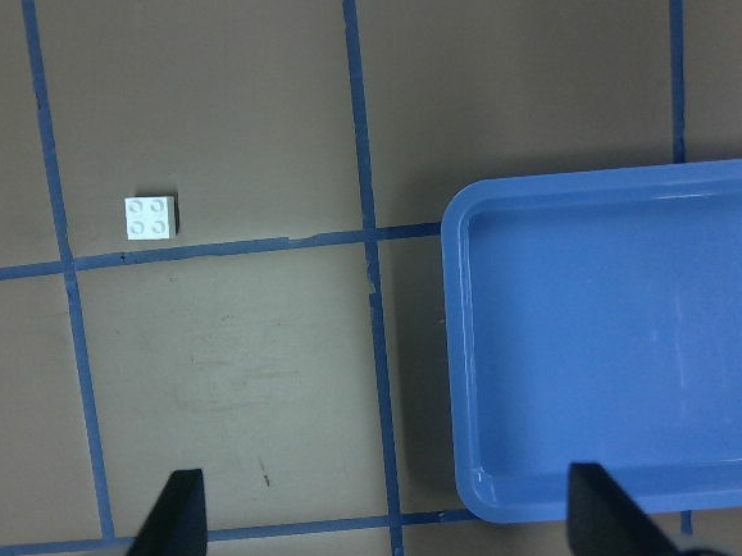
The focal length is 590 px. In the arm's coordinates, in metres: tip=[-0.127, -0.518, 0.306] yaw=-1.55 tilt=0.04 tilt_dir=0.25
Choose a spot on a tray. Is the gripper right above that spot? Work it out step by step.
Tray: at (602, 341)
Going straight down, the gripper lands at: (357, 307)
Gap right in the picture: about 0.192 m
Gap up in the picture: about -0.031 m
Picture right, in the arm's axes = (cos(yaw), sin(yaw)) = (cos(-1.55), sin(-1.55)) = (0.021, -1.000)
Picture up, in the arm's axes = (-sin(yaw), cos(yaw)) = (1.000, 0.021)
Move = gap right * picture right + gap up * picture up = 0.192 * (0.021, -1.000) + (-0.031) * (1.000, 0.021) = (-0.027, -0.193) m
New position = tip + move = (-0.127, -0.518) + (-0.027, -0.193) = (-0.154, -0.711) m
Distance to move = sqrt((-0.027)^2 + (-0.193)^2) = 0.195 m
Lined up (within 0.02 m)? 0.195 >= 0.02, so no
